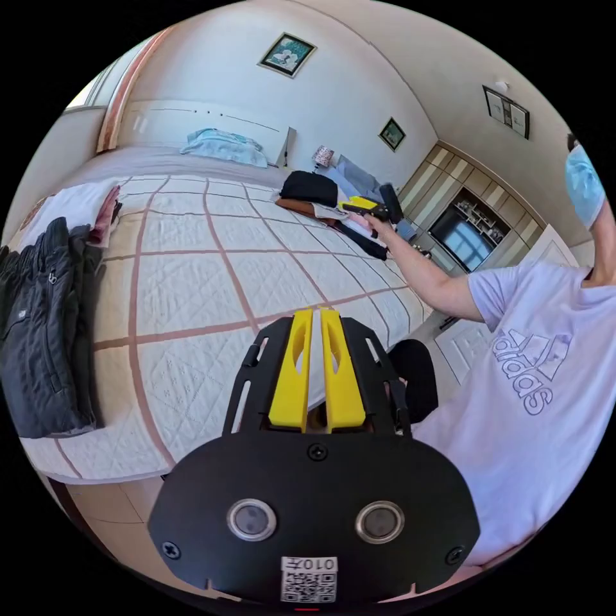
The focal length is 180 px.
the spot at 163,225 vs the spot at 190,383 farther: spot at 163,225
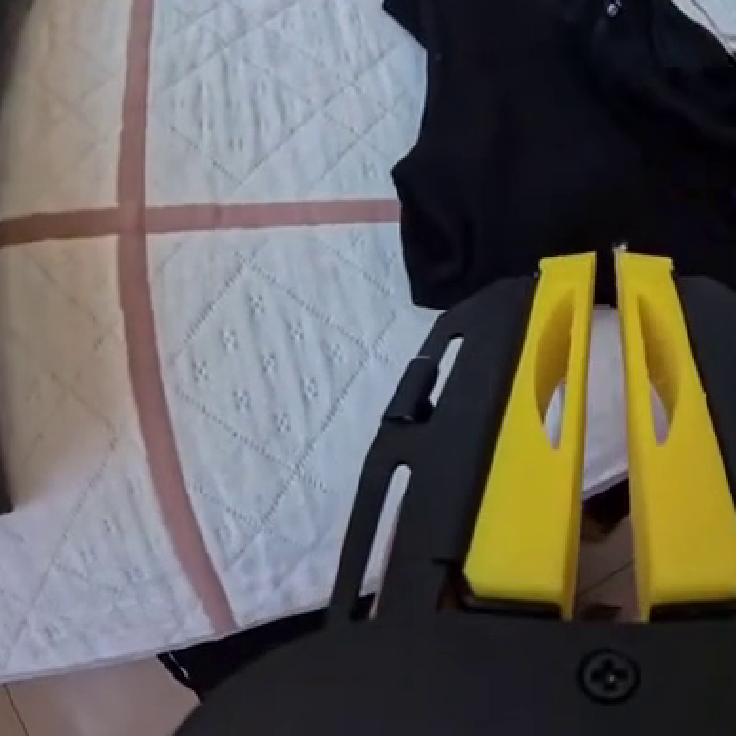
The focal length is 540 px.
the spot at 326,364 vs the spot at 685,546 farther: spot at 326,364
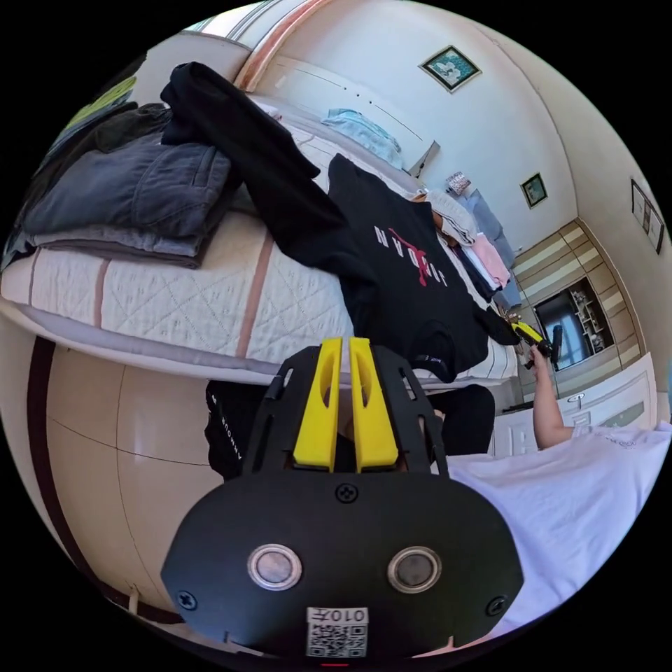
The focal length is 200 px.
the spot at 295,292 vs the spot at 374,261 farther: spot at 374,261
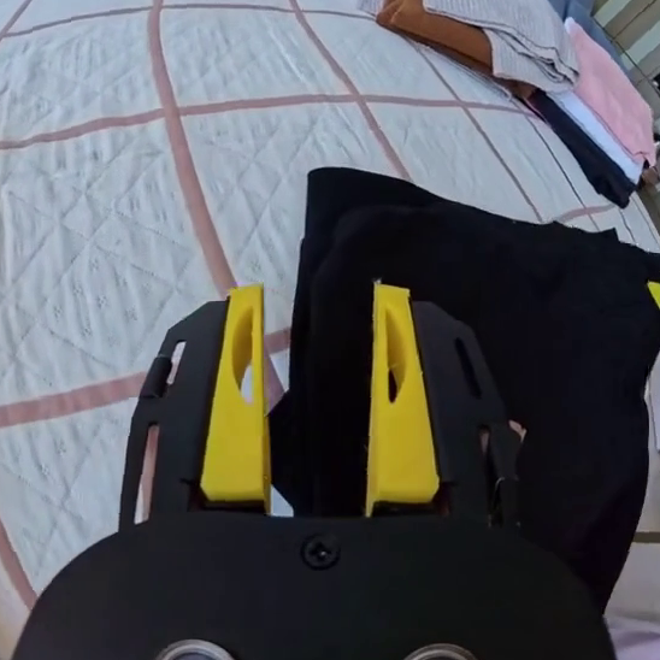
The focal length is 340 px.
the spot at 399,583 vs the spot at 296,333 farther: spot at 296,333
